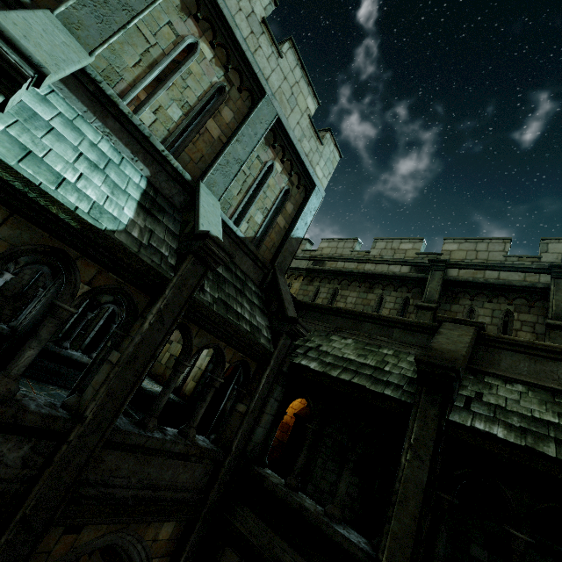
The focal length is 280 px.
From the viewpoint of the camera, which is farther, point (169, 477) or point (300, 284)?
point (300, 284)

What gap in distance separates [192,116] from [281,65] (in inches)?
139

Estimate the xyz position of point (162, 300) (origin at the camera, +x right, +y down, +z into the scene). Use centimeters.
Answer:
(-187, 31, 445)

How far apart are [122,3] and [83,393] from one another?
21.1ft

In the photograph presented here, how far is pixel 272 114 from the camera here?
306 inches

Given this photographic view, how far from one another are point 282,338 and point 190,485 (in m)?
3.44

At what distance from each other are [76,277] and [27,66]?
2379mm

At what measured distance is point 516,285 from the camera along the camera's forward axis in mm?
9383

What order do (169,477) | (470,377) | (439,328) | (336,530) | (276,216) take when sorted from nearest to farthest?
(336,530) < (169,477) < (470,377) < (439,328) < (276,216)

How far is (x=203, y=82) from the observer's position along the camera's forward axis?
20.9 ft

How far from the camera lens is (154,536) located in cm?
506

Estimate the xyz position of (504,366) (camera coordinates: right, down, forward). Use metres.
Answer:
(4.76, 1.82, 5.98)

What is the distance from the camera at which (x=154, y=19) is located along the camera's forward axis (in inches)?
215

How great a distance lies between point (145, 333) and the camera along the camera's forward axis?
14.2 feet

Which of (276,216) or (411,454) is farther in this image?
(276,216)

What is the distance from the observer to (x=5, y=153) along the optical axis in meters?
3.08

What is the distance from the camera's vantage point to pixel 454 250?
36.8 ft

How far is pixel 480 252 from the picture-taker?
34.8 feet

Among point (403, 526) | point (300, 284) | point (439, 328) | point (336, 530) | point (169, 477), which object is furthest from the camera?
point (300, 284)

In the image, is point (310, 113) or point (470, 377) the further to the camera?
point (310, 113)

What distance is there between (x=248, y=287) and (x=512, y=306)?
28.8 feet

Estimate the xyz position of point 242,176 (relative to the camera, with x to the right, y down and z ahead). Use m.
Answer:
(-1.02, -2.80, 7.49)

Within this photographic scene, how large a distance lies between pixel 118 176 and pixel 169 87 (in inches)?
101
